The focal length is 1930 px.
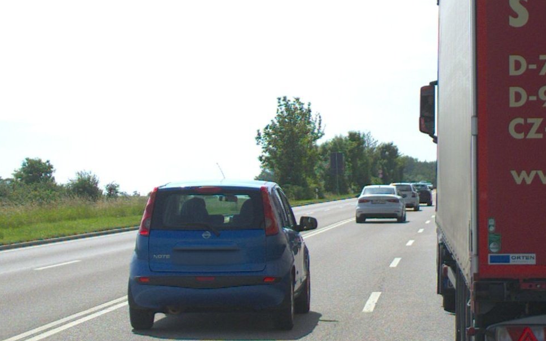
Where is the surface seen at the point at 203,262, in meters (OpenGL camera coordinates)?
(-0.66, -0.86, -18.26)

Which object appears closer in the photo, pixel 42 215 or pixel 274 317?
pixel 274 317

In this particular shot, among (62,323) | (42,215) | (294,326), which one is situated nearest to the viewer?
(294,326)

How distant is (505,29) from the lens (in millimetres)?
10930

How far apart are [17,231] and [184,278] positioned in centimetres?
3092

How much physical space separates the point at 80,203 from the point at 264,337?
156 ft

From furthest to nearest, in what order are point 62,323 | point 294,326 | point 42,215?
point 42,215, point 62,323, point 294,326

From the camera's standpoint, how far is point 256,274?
59.9 feet

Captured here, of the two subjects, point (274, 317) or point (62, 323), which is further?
point (62, 323)

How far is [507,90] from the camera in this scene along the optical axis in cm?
1097

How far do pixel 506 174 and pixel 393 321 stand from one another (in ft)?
33.6

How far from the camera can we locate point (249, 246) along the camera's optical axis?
18234 mm

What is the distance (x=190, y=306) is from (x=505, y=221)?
758 cm

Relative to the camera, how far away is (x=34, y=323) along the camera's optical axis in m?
21.1

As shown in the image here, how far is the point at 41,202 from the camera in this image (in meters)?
60.1

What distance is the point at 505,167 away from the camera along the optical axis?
35.9ft

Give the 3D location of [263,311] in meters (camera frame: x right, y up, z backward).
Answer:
(-0.09, -1.32, -18.19)

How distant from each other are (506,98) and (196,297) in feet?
25.3

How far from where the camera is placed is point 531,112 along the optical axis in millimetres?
11068

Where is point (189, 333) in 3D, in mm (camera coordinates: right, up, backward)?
(-842, -1631, -19340)

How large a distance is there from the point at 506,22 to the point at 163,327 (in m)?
9.88

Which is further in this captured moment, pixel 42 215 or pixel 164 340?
pixel 42 215

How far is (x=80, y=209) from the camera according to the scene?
65.1 m
